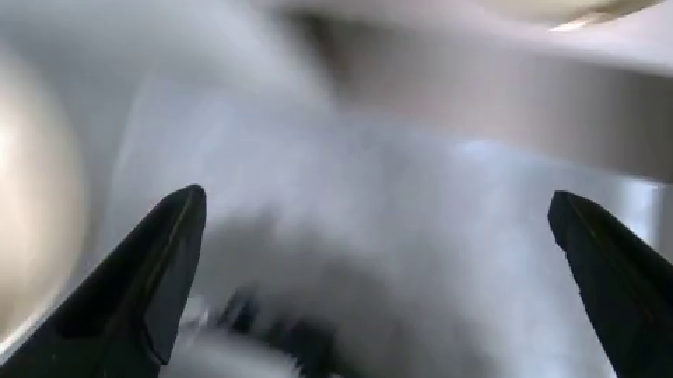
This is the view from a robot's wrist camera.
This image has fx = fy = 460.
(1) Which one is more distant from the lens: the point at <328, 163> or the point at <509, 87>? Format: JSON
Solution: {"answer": "point at <328, 163>"}
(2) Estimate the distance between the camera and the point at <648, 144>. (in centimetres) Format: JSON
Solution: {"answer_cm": 51.6}
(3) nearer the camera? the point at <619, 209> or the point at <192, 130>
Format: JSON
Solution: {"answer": "point at <619, 209>"}
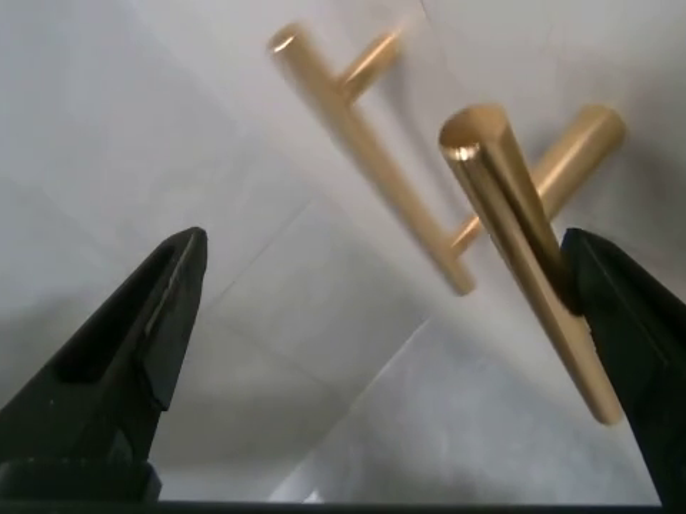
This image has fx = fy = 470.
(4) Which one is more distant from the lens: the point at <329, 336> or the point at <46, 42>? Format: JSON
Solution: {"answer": "point at <329, 336>"}
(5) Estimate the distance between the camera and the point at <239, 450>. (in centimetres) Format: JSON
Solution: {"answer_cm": 80.0}
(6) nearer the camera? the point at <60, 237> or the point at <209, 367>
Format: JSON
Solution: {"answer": "point at <60, 237>"}
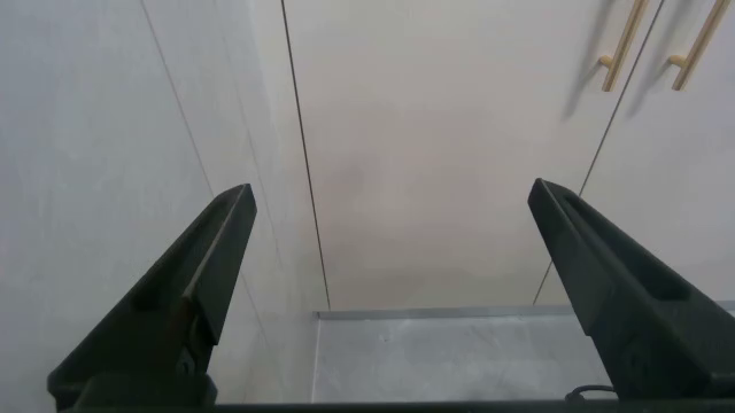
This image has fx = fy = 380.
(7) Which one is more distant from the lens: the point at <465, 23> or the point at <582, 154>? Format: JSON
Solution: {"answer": "point at <582, 154>"}
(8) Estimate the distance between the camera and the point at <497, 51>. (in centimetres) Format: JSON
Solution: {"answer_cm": 47.9}
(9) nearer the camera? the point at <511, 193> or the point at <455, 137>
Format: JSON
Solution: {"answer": "point at <455, 137>"}
